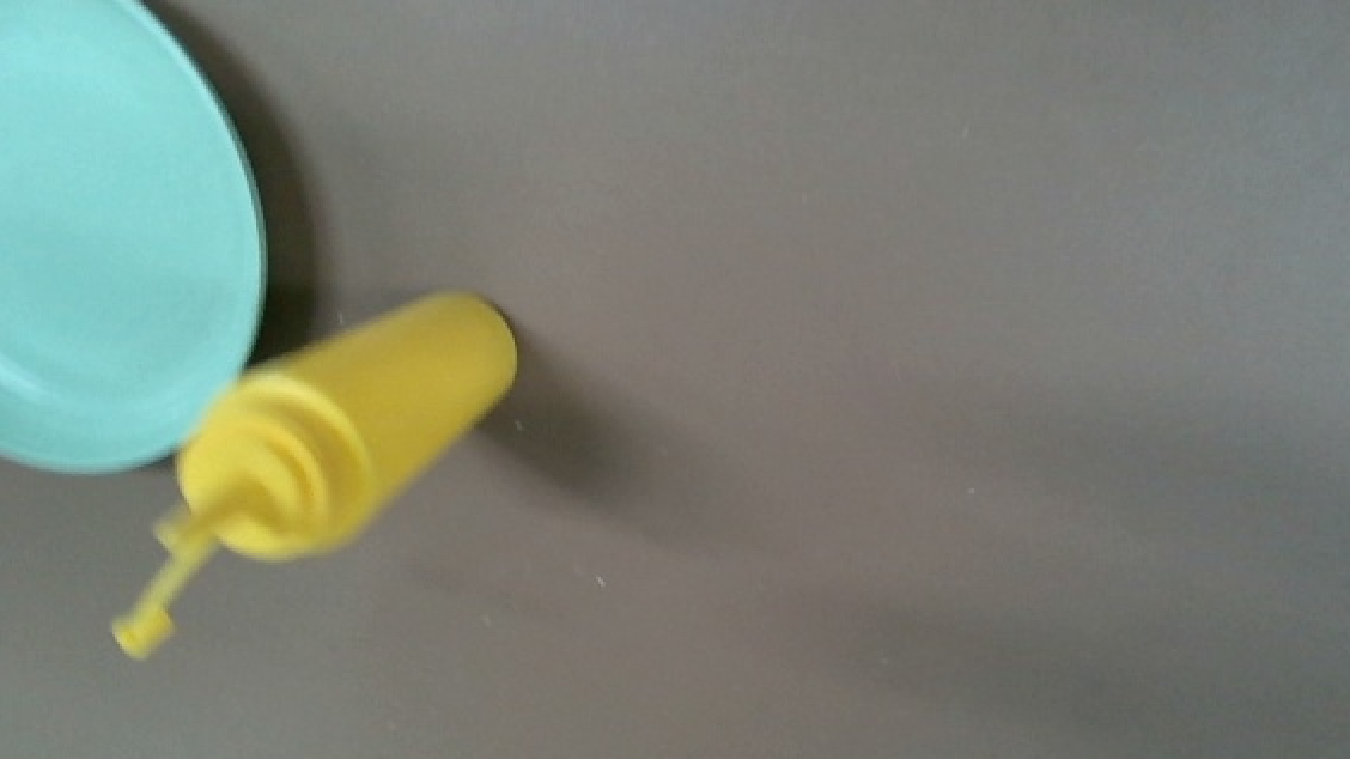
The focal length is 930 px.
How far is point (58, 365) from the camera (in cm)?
38.7
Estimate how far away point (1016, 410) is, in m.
0.335
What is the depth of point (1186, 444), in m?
0.329
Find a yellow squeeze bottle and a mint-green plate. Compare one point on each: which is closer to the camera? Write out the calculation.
Yellow squeeze bottle: pixel (341, 460), depth ≈ 23.1 cm
Mint-green plate: pixel (65, 221), depth ≈ 36.6 cm
Compare the depths: 23.1 < 36.6
Answer: yellow squeeze bottle
